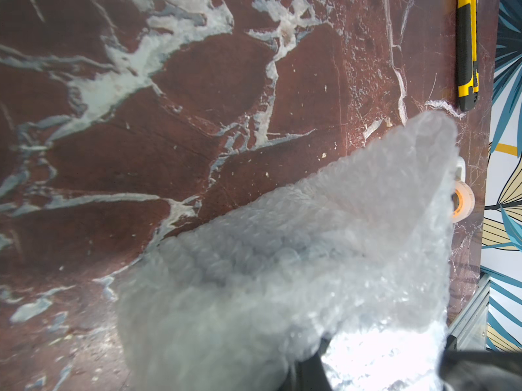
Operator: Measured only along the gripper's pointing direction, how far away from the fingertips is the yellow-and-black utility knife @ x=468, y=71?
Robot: ~27.6 cm
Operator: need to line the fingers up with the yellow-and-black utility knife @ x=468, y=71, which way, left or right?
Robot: Right
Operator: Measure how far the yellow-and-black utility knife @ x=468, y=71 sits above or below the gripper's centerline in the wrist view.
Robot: 9.5 cm up
